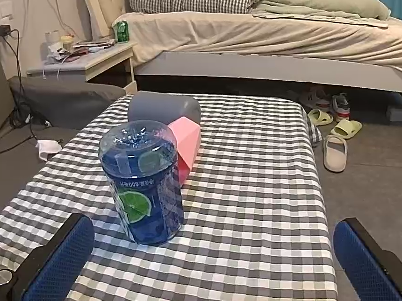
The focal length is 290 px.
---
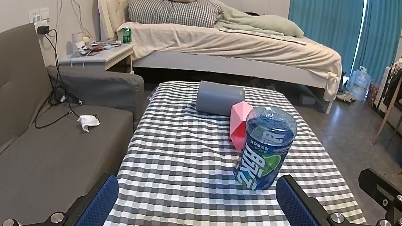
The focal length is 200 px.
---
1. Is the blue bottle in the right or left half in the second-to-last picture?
left
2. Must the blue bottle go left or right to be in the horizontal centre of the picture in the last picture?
left
